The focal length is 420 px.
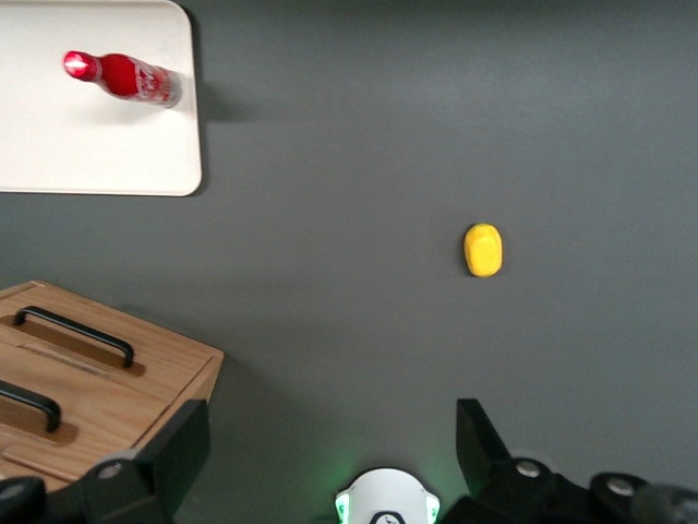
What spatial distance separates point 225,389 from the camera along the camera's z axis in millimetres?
725

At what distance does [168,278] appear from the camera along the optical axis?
67.7 cm

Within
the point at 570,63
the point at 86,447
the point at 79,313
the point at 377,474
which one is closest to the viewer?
the point at 86,447

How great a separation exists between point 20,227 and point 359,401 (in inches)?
24.40

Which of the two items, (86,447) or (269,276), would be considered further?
(269,276)

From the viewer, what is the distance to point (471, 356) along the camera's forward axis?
687mm

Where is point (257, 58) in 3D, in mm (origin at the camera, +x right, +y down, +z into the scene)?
(-134, -285, 583)

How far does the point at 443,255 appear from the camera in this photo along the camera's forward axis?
644 millimetres

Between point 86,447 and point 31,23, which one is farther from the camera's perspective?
point 31,23

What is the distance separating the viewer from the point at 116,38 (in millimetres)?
585

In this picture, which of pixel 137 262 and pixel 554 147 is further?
pixel 137 262

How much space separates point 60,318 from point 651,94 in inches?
34.18

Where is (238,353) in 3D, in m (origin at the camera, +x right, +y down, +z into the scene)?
(-0.195, 0.153, 0.706)

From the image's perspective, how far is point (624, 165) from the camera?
59.7 cm

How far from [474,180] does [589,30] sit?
242mm

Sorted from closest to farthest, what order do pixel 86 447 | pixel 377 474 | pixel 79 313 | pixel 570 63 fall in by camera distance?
pixel 86 447 → pixel 570 63 → pixel 79 313 → pixel 377 474

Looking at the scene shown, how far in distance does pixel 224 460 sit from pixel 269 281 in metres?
0.361

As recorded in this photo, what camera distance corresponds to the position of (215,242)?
657 millimetres

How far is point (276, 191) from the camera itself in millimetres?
631

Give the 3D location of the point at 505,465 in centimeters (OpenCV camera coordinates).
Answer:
(3.6, 4.8, 9.9)

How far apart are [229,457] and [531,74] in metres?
0.797

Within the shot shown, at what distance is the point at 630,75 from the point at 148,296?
78.7cm

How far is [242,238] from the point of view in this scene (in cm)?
65.3
